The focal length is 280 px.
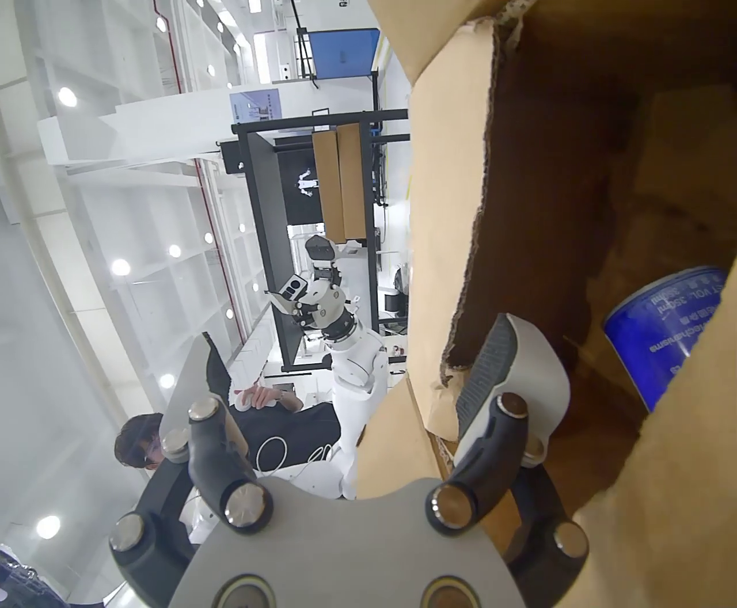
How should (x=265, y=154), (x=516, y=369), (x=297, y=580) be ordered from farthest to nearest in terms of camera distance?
(x=265, y=154), (x=516, y=369), (x=297, y=580)

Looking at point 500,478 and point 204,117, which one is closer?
point 500,478

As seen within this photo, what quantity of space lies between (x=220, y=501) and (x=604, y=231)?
0.967 ft

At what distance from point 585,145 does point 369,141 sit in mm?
602

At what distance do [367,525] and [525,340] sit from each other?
6.6 cm

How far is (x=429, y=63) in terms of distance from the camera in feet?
0.465

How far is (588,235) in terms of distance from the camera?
227mm

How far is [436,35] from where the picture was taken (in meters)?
0.120

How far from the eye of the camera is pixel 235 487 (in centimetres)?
6.4

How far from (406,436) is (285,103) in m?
3.678

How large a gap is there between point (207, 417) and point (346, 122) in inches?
29.98

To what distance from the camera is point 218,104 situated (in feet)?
9.839

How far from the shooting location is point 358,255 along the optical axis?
0.821 m

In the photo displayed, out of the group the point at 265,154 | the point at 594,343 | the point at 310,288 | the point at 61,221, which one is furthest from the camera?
the point at 61,221

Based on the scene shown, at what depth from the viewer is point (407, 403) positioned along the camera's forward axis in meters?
0.253

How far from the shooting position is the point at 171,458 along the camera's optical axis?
0.076 metres

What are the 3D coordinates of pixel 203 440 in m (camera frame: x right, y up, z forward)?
(-0.043, -0.037, 0.073)

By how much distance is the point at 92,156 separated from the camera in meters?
3.021

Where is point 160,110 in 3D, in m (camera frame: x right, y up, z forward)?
(-2.340, 2.171, 3.024)

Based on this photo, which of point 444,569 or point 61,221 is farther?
point 61,221

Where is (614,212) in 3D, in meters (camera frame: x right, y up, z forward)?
(0.196, 0.069, 0.210)

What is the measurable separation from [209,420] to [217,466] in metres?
0.015
